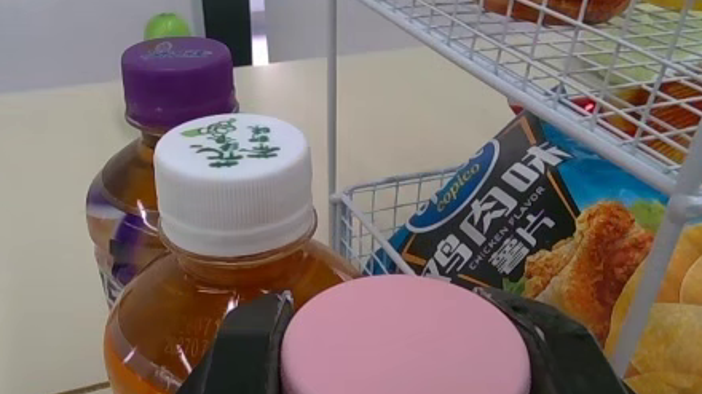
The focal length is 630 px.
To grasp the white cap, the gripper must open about 2.7 centimeters.
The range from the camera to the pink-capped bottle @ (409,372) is 7.4 centimeters.
